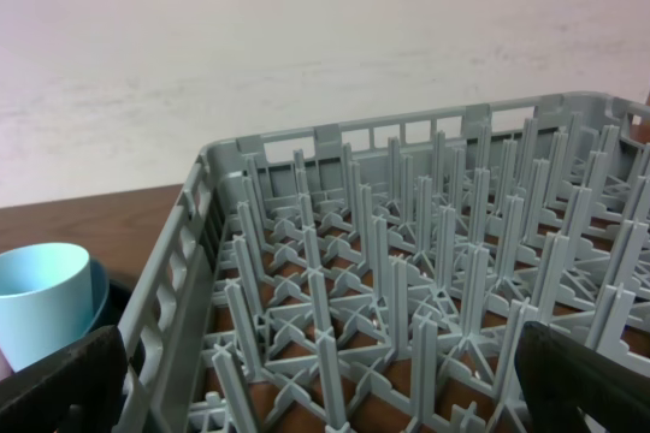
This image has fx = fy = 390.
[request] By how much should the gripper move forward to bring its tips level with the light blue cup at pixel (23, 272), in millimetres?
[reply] 185 mm.
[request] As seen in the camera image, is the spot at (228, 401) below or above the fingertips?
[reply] Below.
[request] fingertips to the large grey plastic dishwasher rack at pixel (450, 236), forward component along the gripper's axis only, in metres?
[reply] 0.212 m.
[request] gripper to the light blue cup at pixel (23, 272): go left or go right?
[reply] Left.
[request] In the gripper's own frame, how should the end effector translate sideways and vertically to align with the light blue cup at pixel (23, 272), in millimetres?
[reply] Left by 234 mm and down by 97 mm.
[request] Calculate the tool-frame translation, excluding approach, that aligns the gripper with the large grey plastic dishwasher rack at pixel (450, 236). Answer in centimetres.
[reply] Right by 10.7 cm and down by 7.7 cm.
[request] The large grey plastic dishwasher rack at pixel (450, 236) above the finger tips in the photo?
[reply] Yes.
